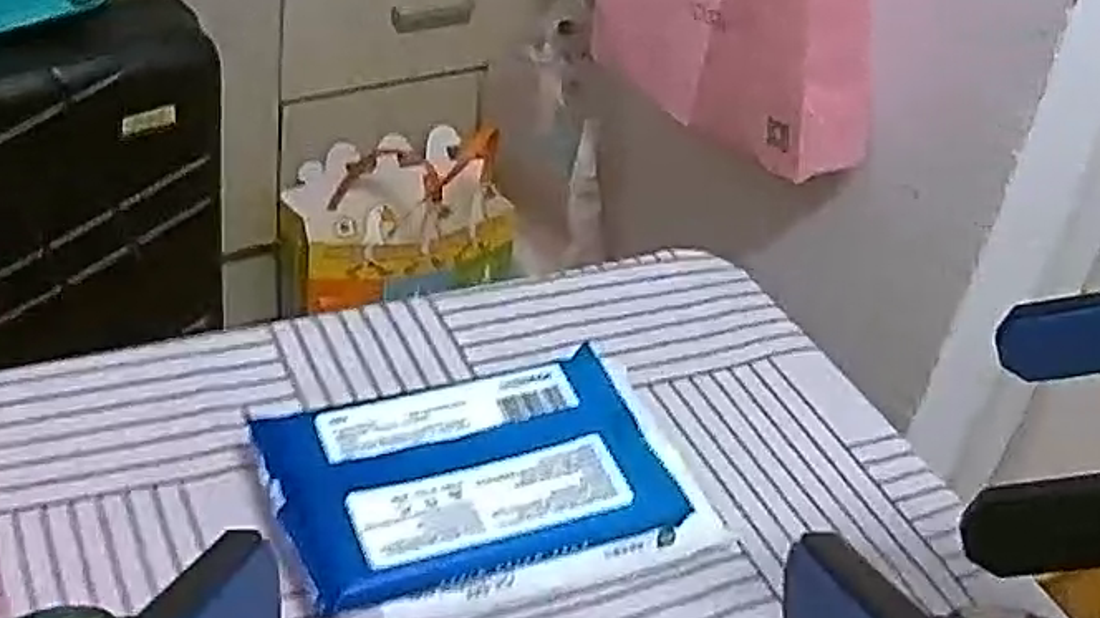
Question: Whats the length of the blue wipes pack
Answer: approximately 13.2 cm

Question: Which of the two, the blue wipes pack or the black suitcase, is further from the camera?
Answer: the black suitcase

